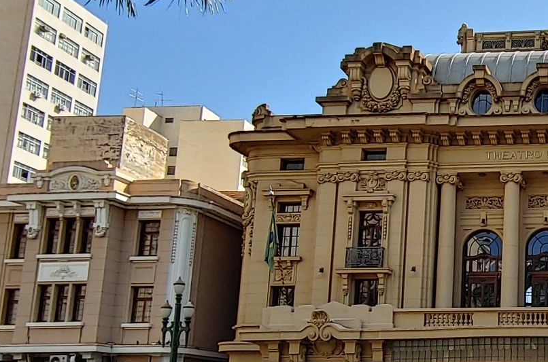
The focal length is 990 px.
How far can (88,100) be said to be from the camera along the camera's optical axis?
255 ft

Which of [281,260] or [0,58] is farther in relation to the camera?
[0,58]

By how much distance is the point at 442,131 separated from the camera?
39.5m

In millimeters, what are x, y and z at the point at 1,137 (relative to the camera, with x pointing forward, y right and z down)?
(68146, -17655, -2792)

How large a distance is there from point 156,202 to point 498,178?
1469 cm

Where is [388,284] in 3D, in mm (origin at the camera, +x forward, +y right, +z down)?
(38777, 4532, 4098)

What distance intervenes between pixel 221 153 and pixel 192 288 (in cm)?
2353

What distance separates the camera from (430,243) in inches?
1545

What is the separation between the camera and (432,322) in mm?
34733

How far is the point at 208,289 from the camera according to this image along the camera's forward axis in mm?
44873

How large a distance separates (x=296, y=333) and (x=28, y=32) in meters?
41.7

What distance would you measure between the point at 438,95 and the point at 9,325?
67.9ft

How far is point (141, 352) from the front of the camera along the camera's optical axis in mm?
41986

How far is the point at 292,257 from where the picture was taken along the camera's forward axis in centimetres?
4151

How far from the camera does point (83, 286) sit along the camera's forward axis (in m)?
43.3

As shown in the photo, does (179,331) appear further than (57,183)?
No

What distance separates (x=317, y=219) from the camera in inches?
1622

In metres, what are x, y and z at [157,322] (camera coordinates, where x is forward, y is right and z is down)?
(42.45, -4.84, 5.98)

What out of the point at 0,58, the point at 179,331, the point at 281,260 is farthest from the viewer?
the point at 0,58

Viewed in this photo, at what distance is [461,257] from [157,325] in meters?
13.1

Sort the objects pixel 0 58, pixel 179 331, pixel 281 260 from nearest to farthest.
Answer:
pixel 179 331 < pixel 281 260 < pixel 0 58

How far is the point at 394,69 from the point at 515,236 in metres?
8.73
